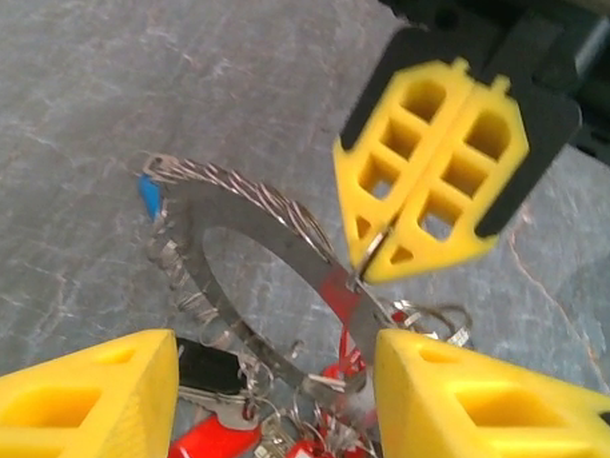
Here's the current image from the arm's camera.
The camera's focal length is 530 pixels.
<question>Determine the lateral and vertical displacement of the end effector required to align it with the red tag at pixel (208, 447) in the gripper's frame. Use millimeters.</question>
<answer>30 mm to the left, then 152 mm down.</answer>
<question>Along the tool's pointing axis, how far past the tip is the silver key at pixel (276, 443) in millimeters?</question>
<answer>92 mm.</answer>
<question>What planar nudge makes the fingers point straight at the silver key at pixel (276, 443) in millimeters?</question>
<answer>1 mm to the right, then 153 mm down.</answer>
